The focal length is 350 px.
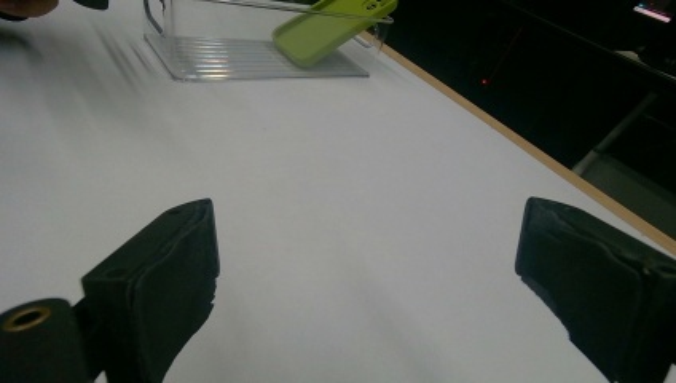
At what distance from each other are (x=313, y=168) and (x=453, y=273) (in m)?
0.13

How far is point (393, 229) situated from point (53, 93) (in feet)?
0.86

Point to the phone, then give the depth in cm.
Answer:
(330, 26), 37.8 cm

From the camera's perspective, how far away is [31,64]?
261mm

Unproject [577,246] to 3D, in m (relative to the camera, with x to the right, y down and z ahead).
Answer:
(0.051, 0.012, 0.073)

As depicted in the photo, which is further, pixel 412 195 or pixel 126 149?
pixel 412 195

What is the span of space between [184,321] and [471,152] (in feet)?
1.21

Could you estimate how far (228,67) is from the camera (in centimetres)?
34.6

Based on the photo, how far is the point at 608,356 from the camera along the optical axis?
0.07 meters

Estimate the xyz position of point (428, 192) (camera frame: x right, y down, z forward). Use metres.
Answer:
(0.078, 0.001, 0.300)

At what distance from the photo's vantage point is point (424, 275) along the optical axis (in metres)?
0.23

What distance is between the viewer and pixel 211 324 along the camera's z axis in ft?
0.53

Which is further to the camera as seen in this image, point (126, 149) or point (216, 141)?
point (216, 141)

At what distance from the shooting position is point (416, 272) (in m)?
0.23

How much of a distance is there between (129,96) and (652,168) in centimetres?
187.9

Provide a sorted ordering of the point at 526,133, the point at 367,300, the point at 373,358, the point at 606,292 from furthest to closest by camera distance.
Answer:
the point at 526,133, the point at 367,300, the point at 373,358, the point at 606,292

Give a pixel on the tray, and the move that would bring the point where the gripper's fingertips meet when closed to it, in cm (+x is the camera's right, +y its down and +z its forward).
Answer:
(241, 55), offset (-10.4, -14.2, 23.1)

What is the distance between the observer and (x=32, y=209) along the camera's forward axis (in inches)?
6.93

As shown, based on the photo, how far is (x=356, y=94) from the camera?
40.4cm
